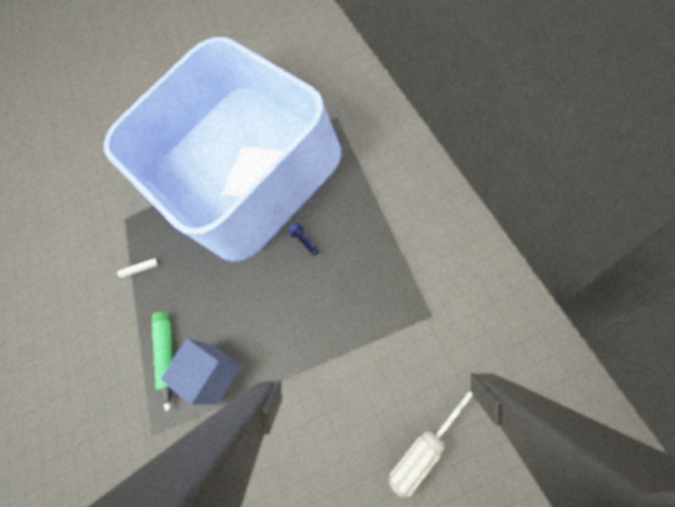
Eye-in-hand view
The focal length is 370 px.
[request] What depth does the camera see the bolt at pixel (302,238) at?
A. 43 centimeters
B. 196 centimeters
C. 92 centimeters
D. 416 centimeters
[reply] A
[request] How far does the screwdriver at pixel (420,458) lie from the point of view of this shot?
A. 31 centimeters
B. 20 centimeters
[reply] A
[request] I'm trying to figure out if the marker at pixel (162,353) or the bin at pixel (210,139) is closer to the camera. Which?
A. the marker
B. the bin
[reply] A
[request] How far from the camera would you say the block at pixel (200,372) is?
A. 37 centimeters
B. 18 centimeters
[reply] A
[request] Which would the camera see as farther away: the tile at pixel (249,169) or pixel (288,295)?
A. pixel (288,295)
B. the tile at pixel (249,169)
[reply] B
